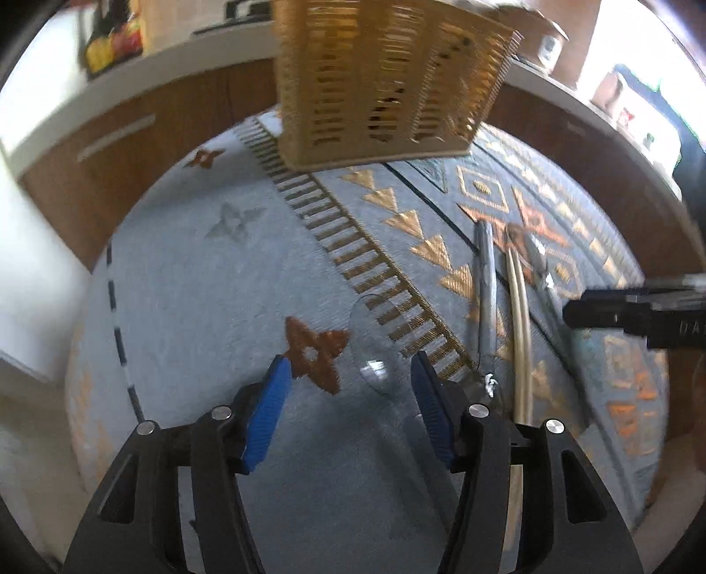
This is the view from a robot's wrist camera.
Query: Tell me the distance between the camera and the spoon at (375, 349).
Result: Approximately 13.5cm.
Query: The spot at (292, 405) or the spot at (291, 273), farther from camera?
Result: The spot at (291, 273).
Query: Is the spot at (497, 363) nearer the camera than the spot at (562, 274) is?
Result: Yes.
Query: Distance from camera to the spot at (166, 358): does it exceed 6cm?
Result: Yes.
